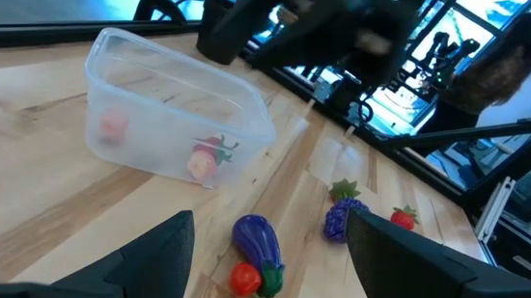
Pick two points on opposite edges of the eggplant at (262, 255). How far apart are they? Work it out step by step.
True size ~ 7.1 cm
Opposite edges: (243, 216), (279, 291)
Apparent size = sqrt((279 - 243)**2 + (291 - 216)**2) = 83 px
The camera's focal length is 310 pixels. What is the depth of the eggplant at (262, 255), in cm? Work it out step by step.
Depth = focal length * true size / apparent size = 310 * 7.1 / 83 = 26.5 cm
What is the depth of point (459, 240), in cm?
56.0
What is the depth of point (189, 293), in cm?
23.4
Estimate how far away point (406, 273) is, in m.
0.072
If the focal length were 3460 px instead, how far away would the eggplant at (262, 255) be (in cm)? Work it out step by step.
Depth = focal length * true size / apparent size = 3460 * 7.1 / 83 = 296.0 cm
